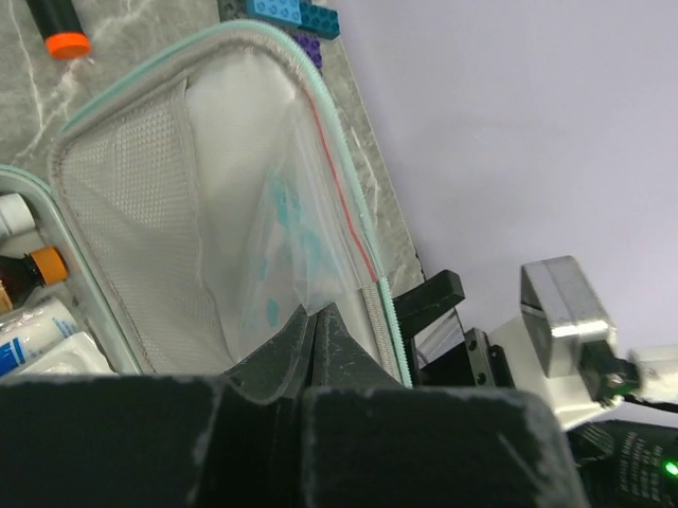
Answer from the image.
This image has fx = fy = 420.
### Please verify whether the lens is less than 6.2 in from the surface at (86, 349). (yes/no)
No.

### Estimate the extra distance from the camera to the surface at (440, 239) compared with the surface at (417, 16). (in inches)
The surface at (440, 239) is 5.4 in farther back.

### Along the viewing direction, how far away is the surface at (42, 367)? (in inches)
13.0 in, roughly.

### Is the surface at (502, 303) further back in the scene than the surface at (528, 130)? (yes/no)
Yes.

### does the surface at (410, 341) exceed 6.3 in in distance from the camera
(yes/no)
Yes.

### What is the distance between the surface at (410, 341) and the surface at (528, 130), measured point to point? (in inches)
15.0 in

